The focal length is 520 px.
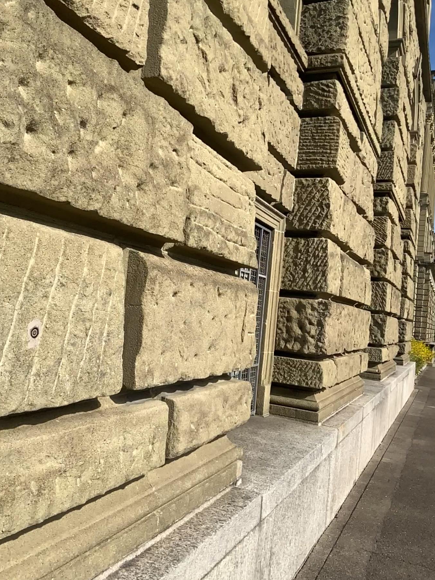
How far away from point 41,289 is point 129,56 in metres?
0.79

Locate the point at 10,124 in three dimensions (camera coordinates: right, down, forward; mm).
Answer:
(-449, -358, 1116)

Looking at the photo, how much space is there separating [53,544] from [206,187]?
1.35m

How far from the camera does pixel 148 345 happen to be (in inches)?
66.5

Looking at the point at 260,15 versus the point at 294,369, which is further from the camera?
the point at 294,369

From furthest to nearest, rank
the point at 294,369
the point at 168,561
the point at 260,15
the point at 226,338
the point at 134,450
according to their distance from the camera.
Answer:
the point at 294,369
the point at 260,15
the point at 226,338
the point at 168,561
the point at 134,450

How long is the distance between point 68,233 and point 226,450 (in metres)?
1.51

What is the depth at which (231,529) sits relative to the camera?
215 cm

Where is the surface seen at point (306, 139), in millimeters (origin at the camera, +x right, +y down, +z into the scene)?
(739, -1252, 4263)

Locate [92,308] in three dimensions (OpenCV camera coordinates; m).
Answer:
(-0.35, 0.05, 1.44)

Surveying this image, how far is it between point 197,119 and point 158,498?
143 centimetres

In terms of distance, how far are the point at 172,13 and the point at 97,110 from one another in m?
0.61

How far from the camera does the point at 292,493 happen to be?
298 cm

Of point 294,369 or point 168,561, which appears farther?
point 294,369

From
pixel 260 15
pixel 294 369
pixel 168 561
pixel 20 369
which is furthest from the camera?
pixel 294 369

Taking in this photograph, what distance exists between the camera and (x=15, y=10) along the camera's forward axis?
3.63 ft

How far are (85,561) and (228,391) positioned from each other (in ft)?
3.46

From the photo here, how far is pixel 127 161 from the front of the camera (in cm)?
152

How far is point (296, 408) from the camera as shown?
420 centimetres

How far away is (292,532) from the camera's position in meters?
3.02

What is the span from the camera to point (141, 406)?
1704 mm

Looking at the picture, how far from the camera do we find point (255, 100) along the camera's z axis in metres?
2.51

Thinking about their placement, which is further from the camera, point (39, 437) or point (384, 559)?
point (384, 559)
